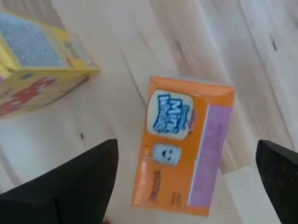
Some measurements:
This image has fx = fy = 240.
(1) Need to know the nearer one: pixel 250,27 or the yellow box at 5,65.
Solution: yellow box at 5,65
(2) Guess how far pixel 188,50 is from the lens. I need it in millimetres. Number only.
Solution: 223
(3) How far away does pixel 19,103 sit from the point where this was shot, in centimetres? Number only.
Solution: 17.8
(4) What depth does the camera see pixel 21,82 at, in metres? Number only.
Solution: 0.142
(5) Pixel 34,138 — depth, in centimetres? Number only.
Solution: 25.8
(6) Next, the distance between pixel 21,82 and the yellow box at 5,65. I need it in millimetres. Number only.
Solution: 22
